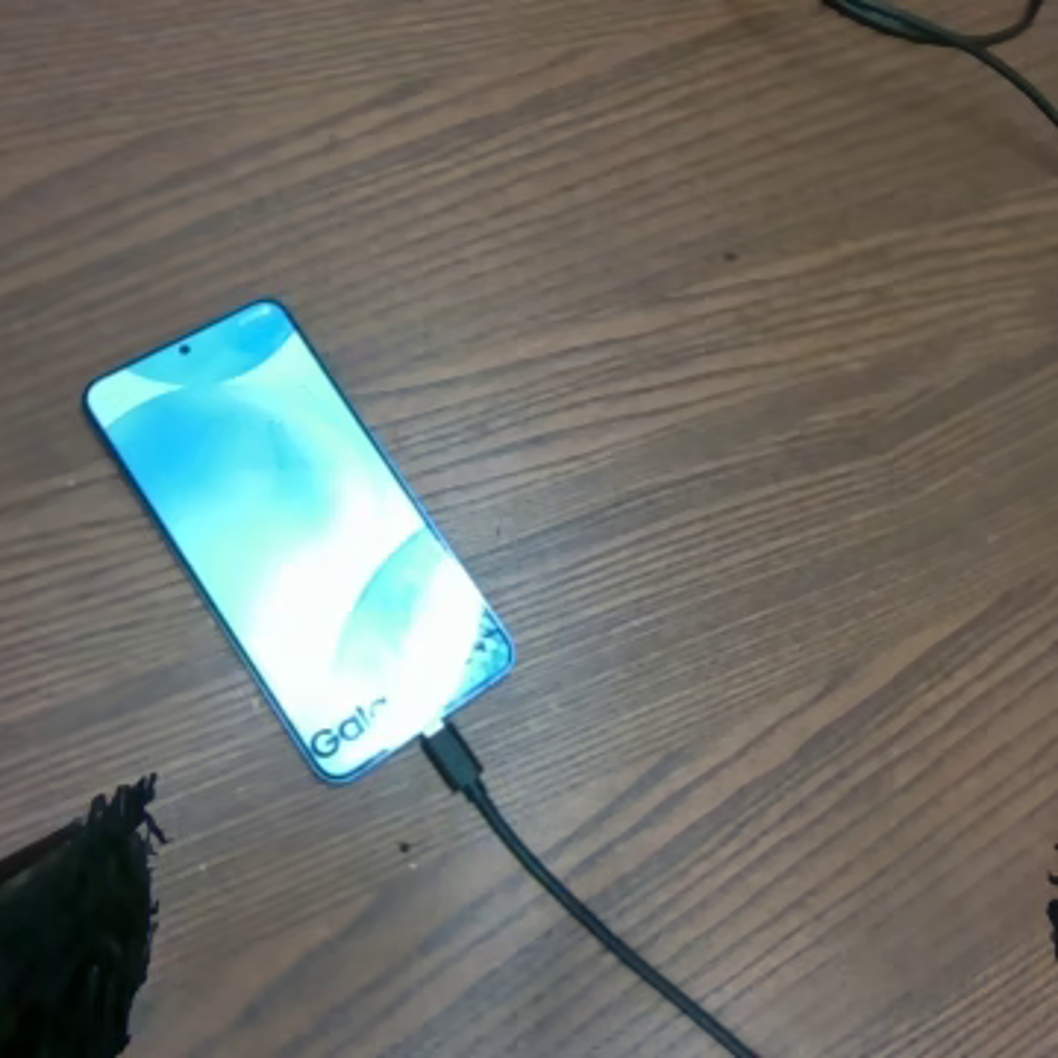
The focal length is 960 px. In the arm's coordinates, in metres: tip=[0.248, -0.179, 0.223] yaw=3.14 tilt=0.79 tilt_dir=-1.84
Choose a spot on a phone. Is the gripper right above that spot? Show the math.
Phone: pixel (360, 621)
Spot straight below the gripper: (427, 837)
Gap right in the image ≈ -0.026 m
Gap up in the image ≈ 0.068 m
Image right, in the arm's axes = (cos(yaw), sin(yaw)) = (cos(3.14), sin(3.14)) = (-1.000, 0.002)
Image up, in the arm's axes = (-sin(yaw), cos(yaw)) = (-0.002, -1.000)
Move = gap right · image right + gap up · image up = -0.026 · (-1.000, 0.002) + 0.068 · (-0.002, -1.000) = (0.026, -0.068) m
New position = tip + move = (0.248, -0.179) + (0.026, -0.068) = (0.274, -0.247) m
Distance to move = √(0.026² + (-0.068)²) = 0.073 m
Lined up (within 0.02 m)? 0.073 ≥ 0.02, so no
